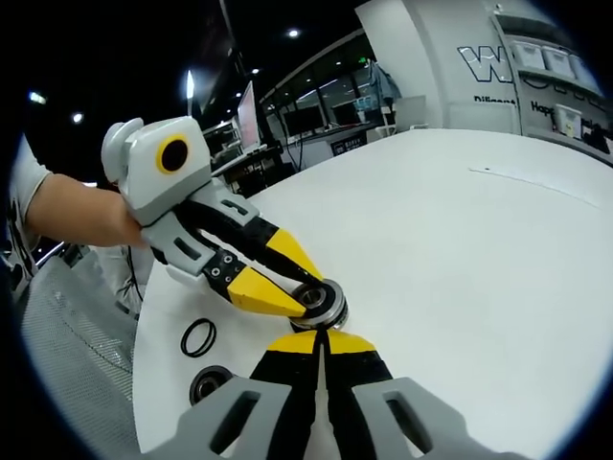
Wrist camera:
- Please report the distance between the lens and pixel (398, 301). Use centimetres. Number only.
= 12.6
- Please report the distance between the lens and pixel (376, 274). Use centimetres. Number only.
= 15.6
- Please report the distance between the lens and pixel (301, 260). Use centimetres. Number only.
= 14.0
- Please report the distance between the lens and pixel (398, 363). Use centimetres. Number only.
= 8.9
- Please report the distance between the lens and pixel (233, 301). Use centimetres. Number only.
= 11.4
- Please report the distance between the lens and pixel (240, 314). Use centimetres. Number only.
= 16.3
